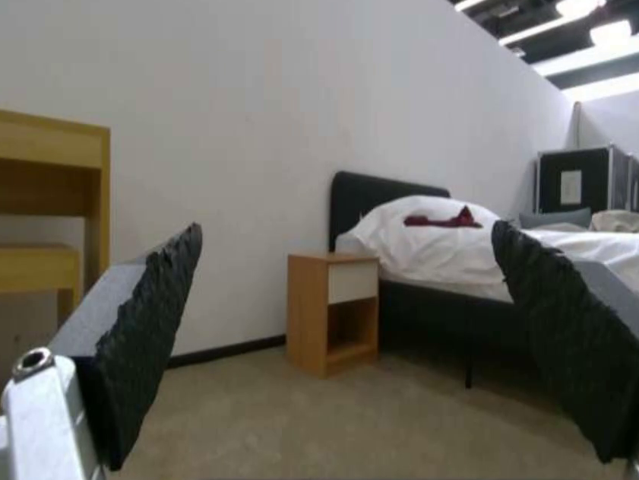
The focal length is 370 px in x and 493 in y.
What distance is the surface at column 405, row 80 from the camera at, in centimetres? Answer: 286.7cm
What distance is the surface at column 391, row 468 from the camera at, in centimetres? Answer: 113.5cm
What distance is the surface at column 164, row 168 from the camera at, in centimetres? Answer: 177.7cm
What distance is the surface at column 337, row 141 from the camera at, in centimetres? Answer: 245.9cm
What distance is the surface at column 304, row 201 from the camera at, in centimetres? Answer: 231.2cm
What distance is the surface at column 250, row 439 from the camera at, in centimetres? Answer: 125.6cm
